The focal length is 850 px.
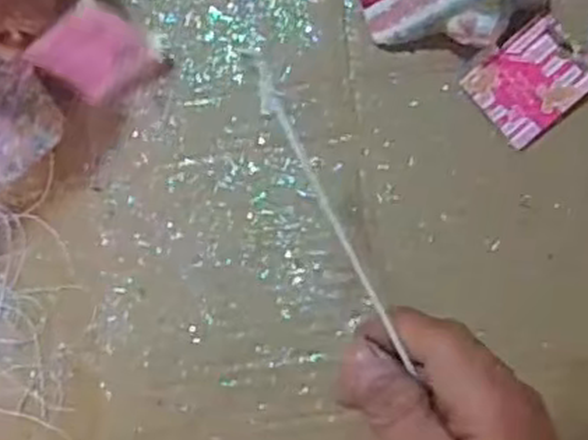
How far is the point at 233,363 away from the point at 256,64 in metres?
0.155

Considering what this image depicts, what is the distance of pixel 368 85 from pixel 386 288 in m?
0.104

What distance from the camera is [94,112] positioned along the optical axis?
44.3 cm

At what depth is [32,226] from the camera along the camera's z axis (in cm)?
44.4

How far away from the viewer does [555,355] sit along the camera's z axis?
424mm

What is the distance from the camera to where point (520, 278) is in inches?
16.85

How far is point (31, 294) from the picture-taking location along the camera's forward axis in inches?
17.40

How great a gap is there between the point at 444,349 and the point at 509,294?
4.59 inches

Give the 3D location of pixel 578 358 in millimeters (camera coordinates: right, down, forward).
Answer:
(140, 68, 425)

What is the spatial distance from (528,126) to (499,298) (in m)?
0.087

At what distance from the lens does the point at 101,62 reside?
410mm

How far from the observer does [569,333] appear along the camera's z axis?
1.394 ft

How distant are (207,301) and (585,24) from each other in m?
0.240

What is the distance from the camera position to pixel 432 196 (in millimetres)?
431

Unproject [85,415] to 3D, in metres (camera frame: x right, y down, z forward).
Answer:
(-0.105, 0.098, 0.436)

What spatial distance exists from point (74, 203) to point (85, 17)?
0.105m

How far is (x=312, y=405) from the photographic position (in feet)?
1.392

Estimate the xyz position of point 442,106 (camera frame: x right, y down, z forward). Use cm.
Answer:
(7.6, -5.8, 43.1)
